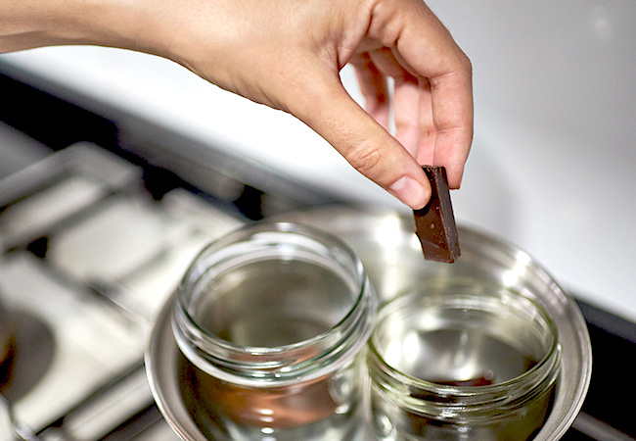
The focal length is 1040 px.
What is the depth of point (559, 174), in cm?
46.3
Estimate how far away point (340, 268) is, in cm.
43.6
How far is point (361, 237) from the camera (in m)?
0.473
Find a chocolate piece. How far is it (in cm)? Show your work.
Location: (437, 220)
Opposite edges: (434, 167), (439, 261)
Apparent size = sqrt((439 - 434)**2 + (261 - 167)**2) = 94 px
Actual size ~ 3.5 cm
Distance from the camera = focal length * actual size / apparent size = 1040 * 3.5 / 94 = 38.7 cm
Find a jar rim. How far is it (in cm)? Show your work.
Location: (294, 351)
Opposite edges: (178, 343), (374, 298)
Apparent size = sqrt((374 - 178)**2 + (343 - 298)**2) = 201 px
Actual size ~ 7.6 cm
Distance from the camera = focal length * actual size / apparent size = 1040 * 7.6 / 201 = 39.3 cm
